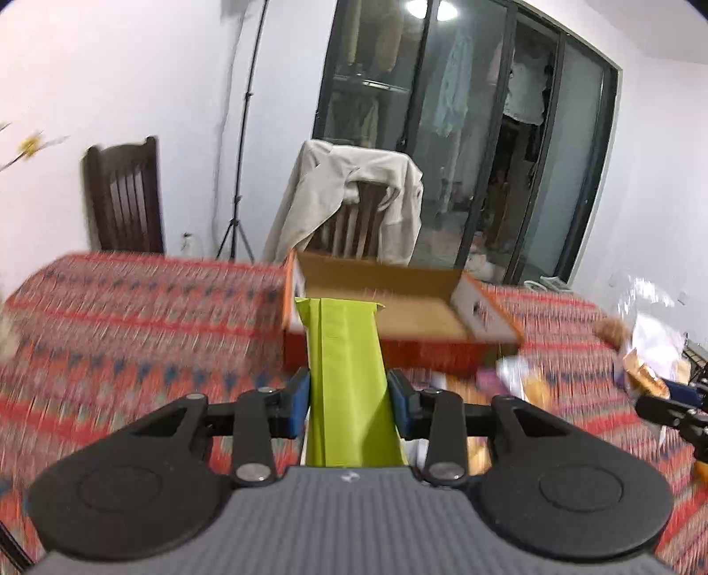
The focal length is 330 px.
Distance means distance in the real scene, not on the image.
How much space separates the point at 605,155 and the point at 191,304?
3.081 meters

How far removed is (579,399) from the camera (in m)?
0.417

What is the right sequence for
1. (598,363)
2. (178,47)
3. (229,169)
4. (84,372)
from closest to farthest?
(84,372), (598,363), (178,47), (229,169)

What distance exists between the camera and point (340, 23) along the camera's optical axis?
143.8cm

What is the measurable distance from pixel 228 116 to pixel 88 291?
1.359 m

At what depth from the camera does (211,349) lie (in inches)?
15.68

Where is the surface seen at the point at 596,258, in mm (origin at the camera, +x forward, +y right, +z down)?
(2290, 2135, -325)

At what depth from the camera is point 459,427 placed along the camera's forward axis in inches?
3.00

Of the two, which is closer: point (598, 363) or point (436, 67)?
point (598, 363)

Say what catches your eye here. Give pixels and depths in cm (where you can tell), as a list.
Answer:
- open cardboard box (390,305): 58.2 cm
- desk (133,319): 41.3 cm
- lime-green packet (348,376)

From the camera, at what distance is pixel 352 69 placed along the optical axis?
1686 mm

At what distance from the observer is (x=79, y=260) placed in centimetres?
52.1

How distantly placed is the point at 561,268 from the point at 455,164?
1.373m

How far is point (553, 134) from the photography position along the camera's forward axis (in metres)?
1.932

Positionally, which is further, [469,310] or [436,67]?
[436,67]

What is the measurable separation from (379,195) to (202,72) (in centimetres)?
95.9

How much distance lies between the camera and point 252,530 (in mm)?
43

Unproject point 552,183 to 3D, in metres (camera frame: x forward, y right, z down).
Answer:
(2.132, 1.564, -0.875)
